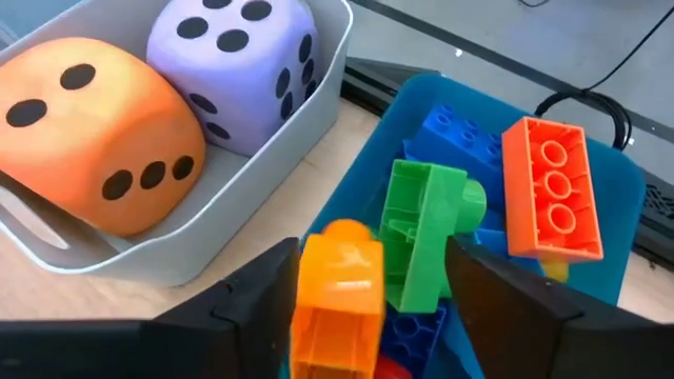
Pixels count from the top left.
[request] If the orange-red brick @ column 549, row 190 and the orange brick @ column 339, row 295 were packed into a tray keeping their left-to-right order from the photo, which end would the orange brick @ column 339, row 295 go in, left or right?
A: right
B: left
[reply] B: left
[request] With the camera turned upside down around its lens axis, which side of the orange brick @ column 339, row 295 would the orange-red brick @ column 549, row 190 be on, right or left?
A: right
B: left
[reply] B: left
